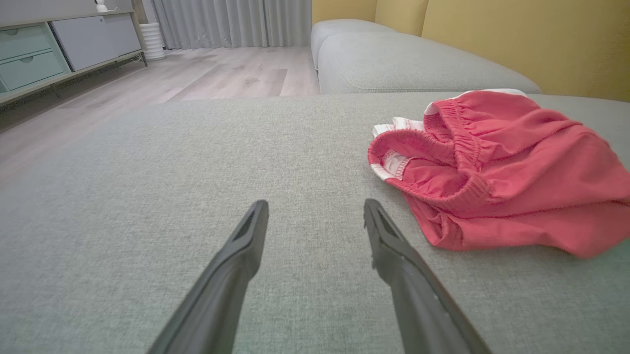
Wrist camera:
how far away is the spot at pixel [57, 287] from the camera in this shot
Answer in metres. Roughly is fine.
approx. 0.15 m

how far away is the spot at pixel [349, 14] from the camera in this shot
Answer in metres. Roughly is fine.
approx. 2.33 m

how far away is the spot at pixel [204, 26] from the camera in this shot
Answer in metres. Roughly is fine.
approx. 3.04 m

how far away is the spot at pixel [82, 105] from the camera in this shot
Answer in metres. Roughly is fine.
approx. 1.49 m

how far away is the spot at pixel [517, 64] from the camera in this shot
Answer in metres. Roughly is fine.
approx. 0.74 m

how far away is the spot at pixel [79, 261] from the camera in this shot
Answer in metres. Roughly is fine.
approx. 0.16 m

